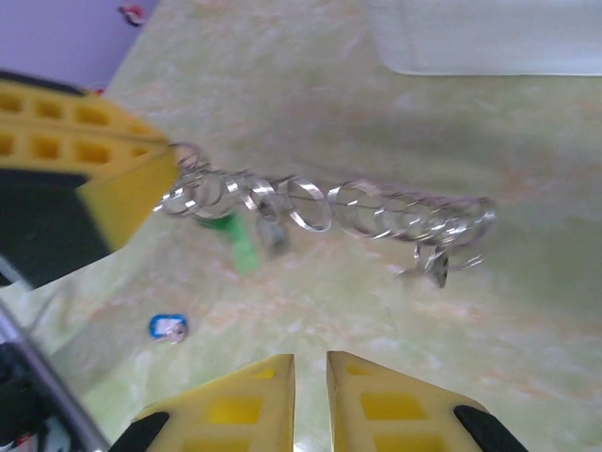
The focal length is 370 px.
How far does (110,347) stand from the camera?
0.381 meters

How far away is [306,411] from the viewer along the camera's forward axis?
10.63 inches

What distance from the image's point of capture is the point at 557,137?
0.255 m

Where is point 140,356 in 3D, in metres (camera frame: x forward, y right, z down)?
(0.358, -0.160, 0.128)

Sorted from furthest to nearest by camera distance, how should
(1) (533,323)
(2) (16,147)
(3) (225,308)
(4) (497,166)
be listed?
(3) (225,308) > (4) (497,166) > (1) (533,323) > (2) (16,147)

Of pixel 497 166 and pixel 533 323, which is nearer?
pixel 533 323

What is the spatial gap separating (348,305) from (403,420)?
0.225 metres

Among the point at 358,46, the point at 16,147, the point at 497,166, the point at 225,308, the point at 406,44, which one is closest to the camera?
the point at 16,147

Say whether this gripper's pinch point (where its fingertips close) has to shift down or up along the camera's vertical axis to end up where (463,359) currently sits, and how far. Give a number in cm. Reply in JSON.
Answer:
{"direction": "down", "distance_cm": 5.0}

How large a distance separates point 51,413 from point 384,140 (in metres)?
0.436

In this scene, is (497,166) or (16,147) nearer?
(16,147)

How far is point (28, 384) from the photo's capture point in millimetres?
402

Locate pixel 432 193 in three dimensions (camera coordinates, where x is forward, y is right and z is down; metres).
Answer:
(0.283, 0.099, -0.026)

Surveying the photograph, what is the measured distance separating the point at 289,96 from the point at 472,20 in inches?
7.50

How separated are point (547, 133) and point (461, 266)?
0.376 ft

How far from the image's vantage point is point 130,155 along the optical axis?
0.121 metres

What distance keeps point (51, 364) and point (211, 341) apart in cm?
22.9

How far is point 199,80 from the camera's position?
46.6cm

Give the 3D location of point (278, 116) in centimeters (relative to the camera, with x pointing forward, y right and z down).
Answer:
(38.3, -2.6, -11.5)

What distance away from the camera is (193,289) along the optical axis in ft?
1.169

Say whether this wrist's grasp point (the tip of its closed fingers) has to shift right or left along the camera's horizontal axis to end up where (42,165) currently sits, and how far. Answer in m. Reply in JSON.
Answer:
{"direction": "left", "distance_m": 0.076}

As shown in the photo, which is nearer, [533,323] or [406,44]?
[533,323]

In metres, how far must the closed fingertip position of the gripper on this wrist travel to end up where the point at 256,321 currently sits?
0.230

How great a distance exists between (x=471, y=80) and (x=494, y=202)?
4.34 inches

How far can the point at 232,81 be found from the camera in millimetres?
435

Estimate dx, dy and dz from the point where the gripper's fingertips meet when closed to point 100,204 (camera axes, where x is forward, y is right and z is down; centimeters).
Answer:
(1.9, -6.4, -4.3)

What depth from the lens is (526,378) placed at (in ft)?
0.718
